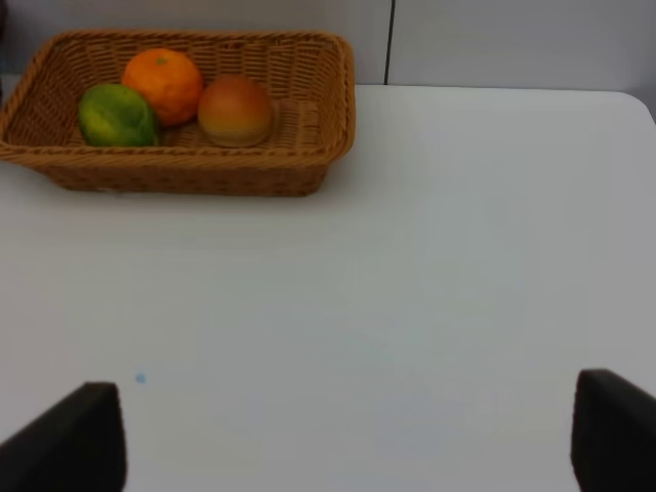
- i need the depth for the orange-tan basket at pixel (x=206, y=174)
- 514 millimetres
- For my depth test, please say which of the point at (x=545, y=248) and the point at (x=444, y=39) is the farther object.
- the point at (x=444, y=39)
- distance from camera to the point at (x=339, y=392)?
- 421 millimetres
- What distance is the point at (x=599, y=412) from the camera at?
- 108 millimetres
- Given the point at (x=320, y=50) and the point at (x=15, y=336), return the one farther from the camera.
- the point at (x=320, y=50)
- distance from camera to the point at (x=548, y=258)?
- 503 millimetres
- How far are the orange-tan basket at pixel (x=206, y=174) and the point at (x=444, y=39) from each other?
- 285 millimetres
